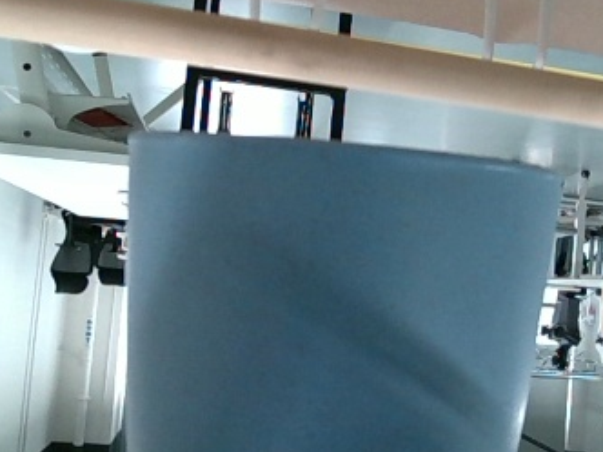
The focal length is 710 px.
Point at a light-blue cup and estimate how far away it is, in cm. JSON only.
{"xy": [335, 304], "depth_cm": 9.7}
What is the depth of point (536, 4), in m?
0.526
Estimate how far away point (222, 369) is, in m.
0.102
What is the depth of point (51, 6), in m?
0.168
